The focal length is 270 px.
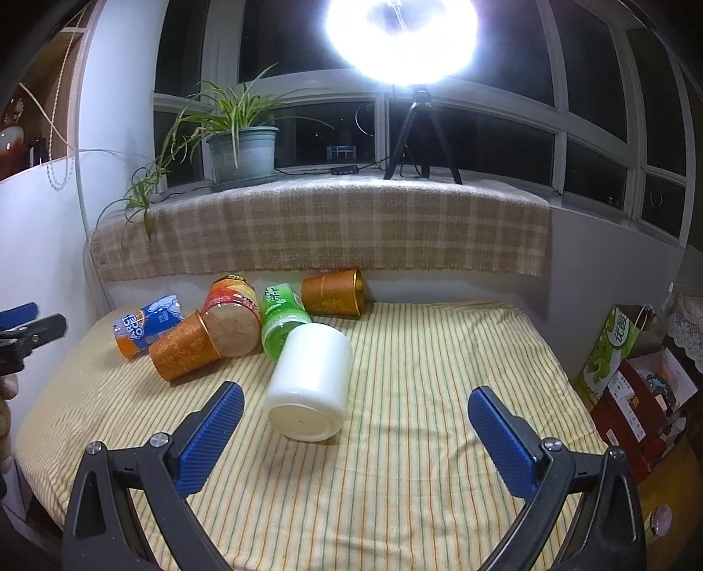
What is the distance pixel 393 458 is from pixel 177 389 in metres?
0.266

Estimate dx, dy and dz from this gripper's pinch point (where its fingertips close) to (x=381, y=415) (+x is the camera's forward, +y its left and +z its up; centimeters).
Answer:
(12.7, -2.7, -7.6)

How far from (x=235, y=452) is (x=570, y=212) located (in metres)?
0.595

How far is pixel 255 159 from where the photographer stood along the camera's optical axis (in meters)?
0.439

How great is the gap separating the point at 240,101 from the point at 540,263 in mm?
627

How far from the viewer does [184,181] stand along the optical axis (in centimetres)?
89.6

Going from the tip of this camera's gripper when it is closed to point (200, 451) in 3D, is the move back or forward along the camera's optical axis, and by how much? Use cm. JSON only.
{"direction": "back", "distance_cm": 6.1}

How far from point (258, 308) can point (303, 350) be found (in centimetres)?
13.0

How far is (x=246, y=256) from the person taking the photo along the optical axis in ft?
1.366

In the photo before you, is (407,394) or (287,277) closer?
(407,394)

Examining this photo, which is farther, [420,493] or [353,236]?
[353,236]

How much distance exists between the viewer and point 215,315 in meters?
0.297

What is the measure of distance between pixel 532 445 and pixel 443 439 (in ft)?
0.608

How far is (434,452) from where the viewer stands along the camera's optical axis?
21.4 cm

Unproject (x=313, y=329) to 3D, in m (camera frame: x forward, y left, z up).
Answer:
(0.265, 0.040, -0.025)

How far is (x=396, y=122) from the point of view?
918 millimetres

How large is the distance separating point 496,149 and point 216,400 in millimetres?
1336

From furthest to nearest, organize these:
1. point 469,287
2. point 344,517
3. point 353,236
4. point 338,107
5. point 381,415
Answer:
point 338,107 > point 469,287 > point 353,236 > point 381,415 > point 344,517

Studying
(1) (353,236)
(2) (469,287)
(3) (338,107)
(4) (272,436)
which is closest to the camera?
(4) (272,436)

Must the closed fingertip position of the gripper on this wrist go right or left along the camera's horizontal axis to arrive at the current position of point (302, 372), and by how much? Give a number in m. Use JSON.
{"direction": "left", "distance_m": 0.043}

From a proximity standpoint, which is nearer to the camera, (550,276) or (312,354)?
(312,354)

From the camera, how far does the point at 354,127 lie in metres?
0.963

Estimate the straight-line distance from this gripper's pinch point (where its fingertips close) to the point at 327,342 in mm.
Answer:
128

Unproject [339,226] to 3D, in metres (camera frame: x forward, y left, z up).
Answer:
(0.387, 0.020, 0.114)

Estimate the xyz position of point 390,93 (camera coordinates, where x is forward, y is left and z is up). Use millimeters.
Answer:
(841, -149, 856)

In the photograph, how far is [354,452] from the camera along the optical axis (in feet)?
0.720

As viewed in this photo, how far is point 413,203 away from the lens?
0.363 metres
